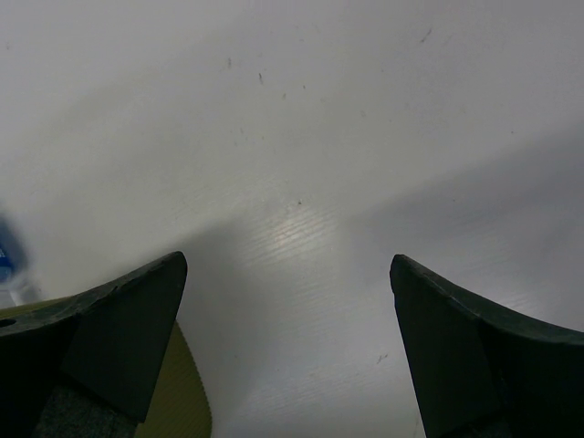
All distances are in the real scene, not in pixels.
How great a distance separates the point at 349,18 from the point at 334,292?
0.240 metres

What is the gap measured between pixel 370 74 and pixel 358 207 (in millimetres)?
115

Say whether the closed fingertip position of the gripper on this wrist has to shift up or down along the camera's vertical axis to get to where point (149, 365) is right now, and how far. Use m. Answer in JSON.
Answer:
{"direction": "down", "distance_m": 0.030}

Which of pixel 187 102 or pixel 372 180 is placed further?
pixel 187 102

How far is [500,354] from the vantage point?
0.219ft

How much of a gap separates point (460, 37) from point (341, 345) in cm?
27.9

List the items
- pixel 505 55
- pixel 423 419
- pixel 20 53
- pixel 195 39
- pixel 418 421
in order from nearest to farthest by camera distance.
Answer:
pixel 423 419, pixel 505 55, pixel 418 421, pixel 195 39, pixel 20 53

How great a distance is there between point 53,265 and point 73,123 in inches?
6.21

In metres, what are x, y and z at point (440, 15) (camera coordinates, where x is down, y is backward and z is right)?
(-0.166, -0.292, 0.115)

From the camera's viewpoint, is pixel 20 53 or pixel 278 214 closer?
pixel 278 214

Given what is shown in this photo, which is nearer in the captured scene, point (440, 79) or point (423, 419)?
point (423, 419)

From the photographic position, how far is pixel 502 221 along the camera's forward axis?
286mm

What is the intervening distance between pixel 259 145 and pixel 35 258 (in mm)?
291

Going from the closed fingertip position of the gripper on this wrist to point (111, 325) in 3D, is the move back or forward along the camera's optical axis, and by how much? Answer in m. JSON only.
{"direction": "back", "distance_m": 0.056}

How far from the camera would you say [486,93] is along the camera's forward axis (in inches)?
11.26

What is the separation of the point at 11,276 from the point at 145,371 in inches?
16.04

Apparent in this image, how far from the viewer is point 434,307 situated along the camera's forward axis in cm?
10.0

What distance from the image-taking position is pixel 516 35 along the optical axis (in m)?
0.279

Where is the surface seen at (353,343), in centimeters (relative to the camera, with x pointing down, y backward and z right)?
(11.3, -31.8, 4.7)

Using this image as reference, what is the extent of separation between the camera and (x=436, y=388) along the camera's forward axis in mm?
98

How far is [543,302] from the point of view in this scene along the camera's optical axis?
0.922 feet

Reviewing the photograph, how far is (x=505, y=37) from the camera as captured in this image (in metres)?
0.281

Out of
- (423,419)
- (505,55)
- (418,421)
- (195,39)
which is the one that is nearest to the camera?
(423,419)

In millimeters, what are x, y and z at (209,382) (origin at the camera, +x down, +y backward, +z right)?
(165, -353, -90)

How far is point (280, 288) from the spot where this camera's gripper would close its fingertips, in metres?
0.190

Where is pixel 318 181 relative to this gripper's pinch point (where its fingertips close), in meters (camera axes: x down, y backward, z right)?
(-0.051, -0.171, 0.022)

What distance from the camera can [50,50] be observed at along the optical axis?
15.10 inches
